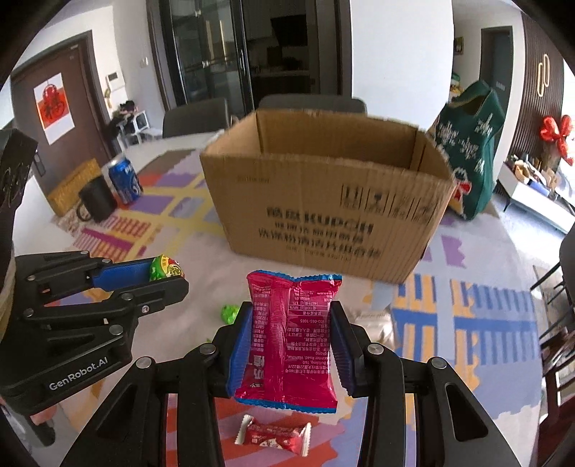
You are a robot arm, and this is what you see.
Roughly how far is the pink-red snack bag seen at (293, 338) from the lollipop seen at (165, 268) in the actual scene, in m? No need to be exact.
0.09
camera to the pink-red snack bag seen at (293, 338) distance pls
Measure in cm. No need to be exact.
11
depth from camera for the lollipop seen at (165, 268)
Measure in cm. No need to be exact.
12
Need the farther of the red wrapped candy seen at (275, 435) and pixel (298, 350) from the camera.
red wrapped candy seen at (275, 435)
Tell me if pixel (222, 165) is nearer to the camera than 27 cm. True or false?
True.
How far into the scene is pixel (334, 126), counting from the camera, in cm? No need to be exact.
26
